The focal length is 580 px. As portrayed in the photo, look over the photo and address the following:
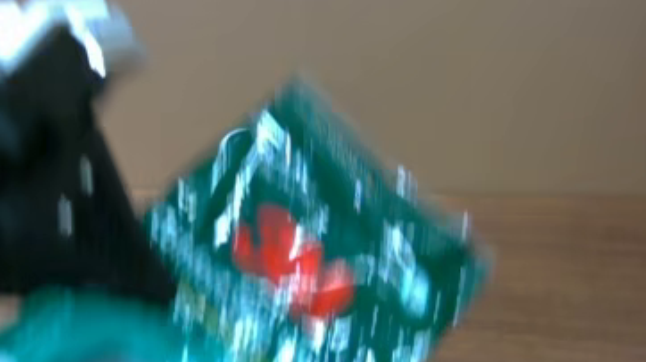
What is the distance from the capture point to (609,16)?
0.529 meters

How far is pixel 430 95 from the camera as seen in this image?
591 millimetres

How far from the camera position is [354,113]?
2.017 ft

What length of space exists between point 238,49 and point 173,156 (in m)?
0.155

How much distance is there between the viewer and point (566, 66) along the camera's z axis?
21.81 inches

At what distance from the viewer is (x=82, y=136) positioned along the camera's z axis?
0.188 meters

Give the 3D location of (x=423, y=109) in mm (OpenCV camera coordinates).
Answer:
(104, -73, 599)

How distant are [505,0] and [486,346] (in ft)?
1.062

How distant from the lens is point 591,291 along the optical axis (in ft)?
1.441

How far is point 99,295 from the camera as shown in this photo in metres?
0.184

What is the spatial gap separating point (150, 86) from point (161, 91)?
0.013 meters

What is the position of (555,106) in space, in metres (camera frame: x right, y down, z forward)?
(0.230, -0.074, 0.571)

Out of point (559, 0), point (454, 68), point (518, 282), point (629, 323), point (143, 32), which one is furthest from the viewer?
point (143, 32)

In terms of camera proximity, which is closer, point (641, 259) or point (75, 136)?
point (75, 136)

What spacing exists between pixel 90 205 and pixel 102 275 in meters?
0.023

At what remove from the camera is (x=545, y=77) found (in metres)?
0.562

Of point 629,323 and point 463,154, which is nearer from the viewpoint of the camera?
point 629,323

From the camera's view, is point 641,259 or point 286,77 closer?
point 641,259

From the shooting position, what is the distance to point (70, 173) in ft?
0.597

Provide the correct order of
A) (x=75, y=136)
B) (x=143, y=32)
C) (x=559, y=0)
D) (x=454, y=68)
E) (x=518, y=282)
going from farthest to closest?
(x=143, y=32) → (x=454, y=68) → (x=559, y=0) → (x=518, y=282) → (x=75, y=136)

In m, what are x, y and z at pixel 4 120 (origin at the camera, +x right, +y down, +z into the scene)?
(-0.088, -0.017, 0.160)

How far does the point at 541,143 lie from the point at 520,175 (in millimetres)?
40

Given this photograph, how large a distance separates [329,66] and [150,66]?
0.200 metres
